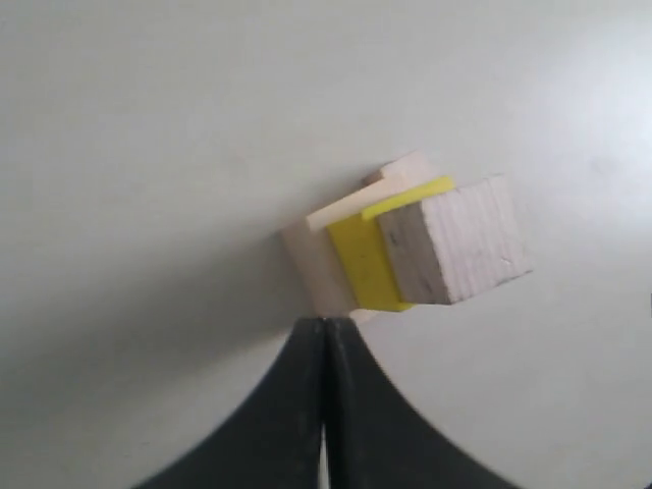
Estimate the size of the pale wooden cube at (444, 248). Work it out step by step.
Physical size ≈ 6.4 cm
Edges: (393, 265), (516, 226)
Apparent size = √((516 - 393)² + (265 - 226)²) = 129 px
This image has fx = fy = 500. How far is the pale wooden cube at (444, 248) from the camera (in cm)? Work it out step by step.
Depth = focal length · physical size / apparent size = 500 · 6.4 / 129 = 24.8 cm
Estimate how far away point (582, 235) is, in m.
0.489
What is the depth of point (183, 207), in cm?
37.8
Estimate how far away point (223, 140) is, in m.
0.393
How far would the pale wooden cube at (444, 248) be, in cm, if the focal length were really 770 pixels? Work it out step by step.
Depth = focal length · physical size / apparent size = 770 · 6.4 / 129 = 38.2 cm
